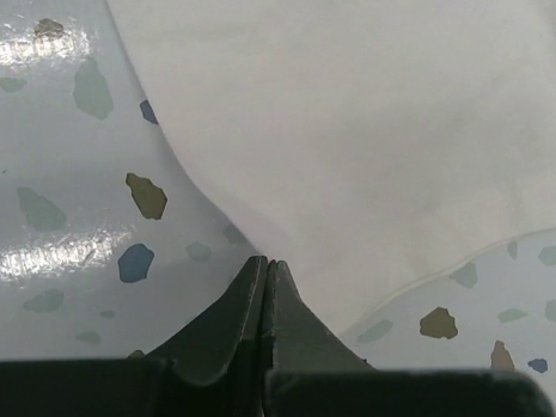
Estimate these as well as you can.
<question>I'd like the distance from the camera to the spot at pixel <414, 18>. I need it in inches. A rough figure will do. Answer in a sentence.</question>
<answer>Relative to the camera, the spot at pixel <414, 18> sits at a depth of 7 inches.</answer>
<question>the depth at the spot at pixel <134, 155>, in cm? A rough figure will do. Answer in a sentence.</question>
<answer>In this image, the depth of the spot at pixel <134, 155> is roughly 17 centimeters.</answer>
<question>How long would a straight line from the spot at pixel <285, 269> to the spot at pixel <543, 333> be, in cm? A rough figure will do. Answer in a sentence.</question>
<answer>The real-world distance between the spot at pixel <285, 269> and the spot at pixel <543, 333> is approximately 16 centimeters.</answer>
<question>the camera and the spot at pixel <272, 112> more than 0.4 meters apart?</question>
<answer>nope</answer>
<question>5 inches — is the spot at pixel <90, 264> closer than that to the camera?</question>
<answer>nope</answer>
